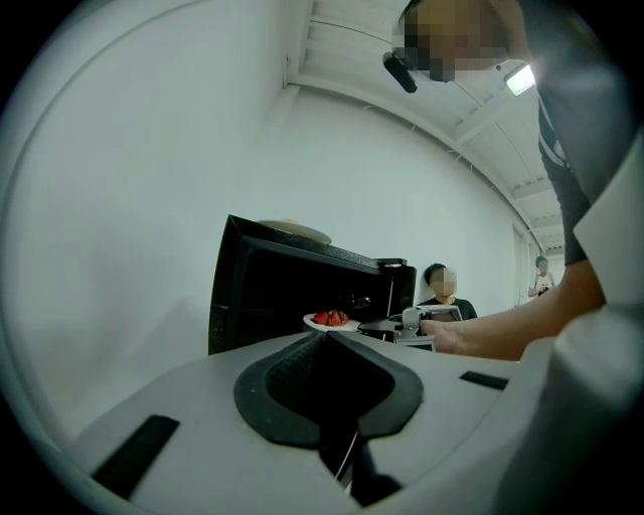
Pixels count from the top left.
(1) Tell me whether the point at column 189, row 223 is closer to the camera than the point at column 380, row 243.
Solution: Yes
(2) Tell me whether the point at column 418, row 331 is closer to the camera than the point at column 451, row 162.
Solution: Yes
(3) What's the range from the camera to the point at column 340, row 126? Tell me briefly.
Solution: Close to 110.9 cm.
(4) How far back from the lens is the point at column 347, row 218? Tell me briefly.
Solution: About 106.1 cm from the camera.
